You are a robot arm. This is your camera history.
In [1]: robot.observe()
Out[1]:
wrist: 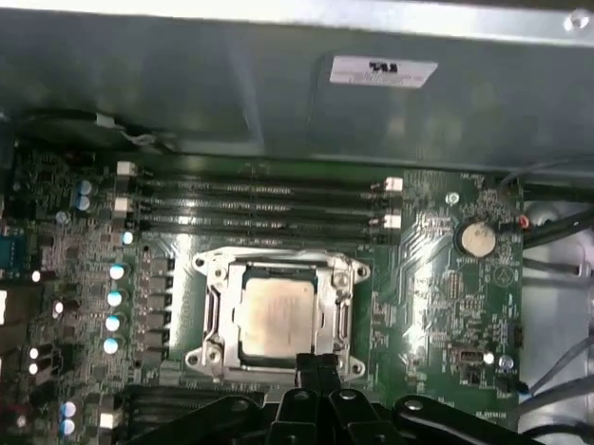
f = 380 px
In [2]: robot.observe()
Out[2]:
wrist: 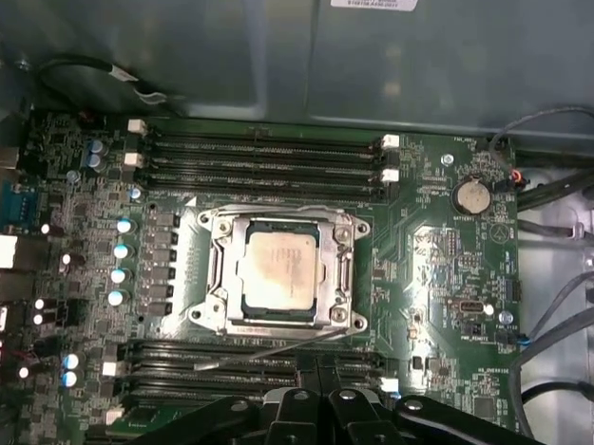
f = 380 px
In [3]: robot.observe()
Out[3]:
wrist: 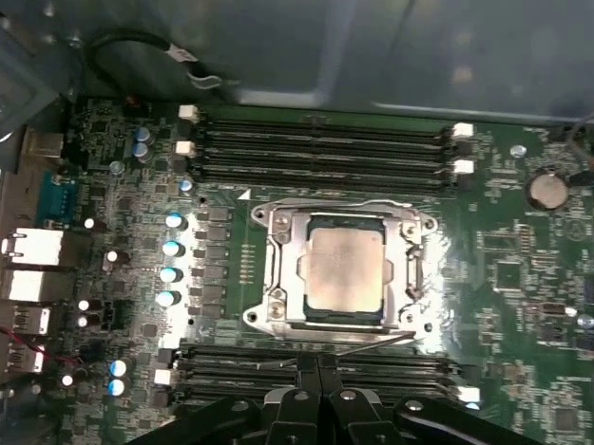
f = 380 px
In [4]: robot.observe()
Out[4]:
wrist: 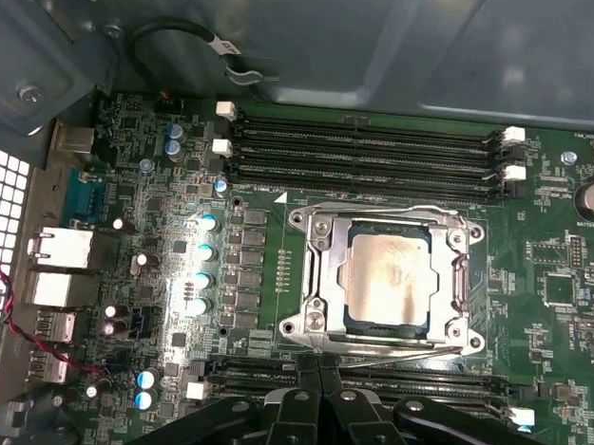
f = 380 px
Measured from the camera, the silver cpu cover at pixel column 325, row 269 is 18.7 cm away.
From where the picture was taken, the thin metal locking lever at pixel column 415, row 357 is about 18.5 cm away.
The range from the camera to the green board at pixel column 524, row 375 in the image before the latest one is 20.0 cm.
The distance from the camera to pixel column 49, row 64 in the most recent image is 13.3 cm.
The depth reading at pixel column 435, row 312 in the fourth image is 18.4 cm.
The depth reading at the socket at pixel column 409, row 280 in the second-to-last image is 19.9 cm.
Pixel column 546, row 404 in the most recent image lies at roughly 18.6 cm from the camera.
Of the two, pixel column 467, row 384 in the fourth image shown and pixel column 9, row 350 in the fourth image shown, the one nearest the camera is pixel column 9, row 350 in the fourth image shown.
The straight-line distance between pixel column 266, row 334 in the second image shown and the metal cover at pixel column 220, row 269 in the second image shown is 4.5 cm.
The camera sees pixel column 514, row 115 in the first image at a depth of 14.1 cm.
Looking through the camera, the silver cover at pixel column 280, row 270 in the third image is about 19.9 cm away.
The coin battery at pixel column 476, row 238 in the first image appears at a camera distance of 21.8 cm.
